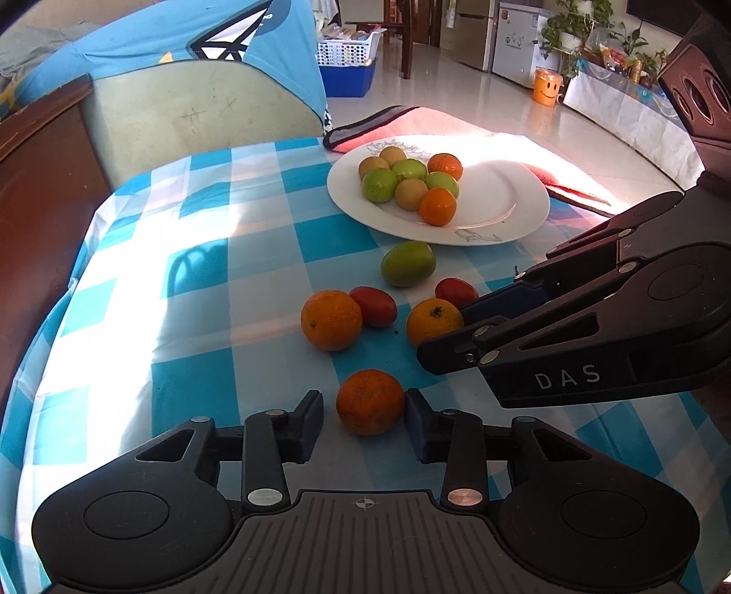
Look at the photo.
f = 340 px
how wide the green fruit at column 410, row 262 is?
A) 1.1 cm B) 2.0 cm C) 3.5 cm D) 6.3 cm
C) 3.5 cm

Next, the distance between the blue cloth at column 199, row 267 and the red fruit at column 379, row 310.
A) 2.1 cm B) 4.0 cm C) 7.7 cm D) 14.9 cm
D) 14.9 cm

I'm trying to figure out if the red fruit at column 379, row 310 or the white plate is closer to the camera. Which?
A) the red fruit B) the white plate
A) the red fruit

